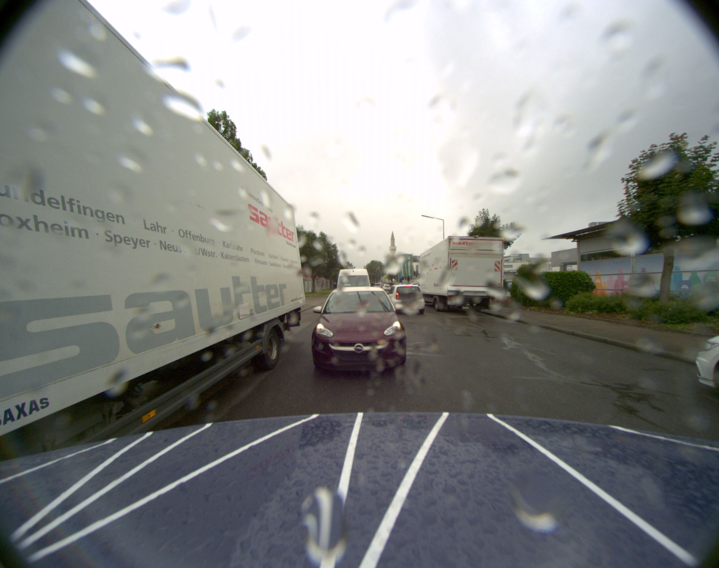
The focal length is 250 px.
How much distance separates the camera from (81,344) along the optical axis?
1552 mm

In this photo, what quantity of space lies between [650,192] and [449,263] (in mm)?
7036

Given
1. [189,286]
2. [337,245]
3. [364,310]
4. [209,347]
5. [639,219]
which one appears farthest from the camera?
[337,245]

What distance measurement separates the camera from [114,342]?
1747 millimetres

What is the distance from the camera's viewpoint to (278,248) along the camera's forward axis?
5454 mm

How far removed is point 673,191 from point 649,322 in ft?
14.6

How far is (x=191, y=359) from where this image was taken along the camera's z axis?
8.03ft

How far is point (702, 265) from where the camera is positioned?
12.2 meters

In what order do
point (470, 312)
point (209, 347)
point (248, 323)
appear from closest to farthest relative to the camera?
point (209, 347) → point (248, 323) → point (470, 312)

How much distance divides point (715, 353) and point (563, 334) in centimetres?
523

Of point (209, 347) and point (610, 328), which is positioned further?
point (610, 328)

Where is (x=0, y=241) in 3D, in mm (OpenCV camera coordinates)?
(-1793, -224, 1257)

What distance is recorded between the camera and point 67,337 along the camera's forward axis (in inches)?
58.4

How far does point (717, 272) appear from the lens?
38.1ft

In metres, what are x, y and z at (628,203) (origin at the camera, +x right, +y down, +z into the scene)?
(10.05, -3.12, 9.48)

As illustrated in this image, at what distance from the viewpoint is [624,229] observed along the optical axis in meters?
9.69

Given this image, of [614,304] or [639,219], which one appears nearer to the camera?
[639,219]

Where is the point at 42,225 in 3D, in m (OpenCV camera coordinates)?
(-1.82, -0.35, 1.44)

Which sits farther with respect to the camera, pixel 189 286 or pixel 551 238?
pixel 551 238

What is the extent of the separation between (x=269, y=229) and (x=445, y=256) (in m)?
8.99

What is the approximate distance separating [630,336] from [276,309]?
395 inches

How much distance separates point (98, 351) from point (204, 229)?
5.46 ft

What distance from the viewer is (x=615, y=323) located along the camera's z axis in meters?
9.00
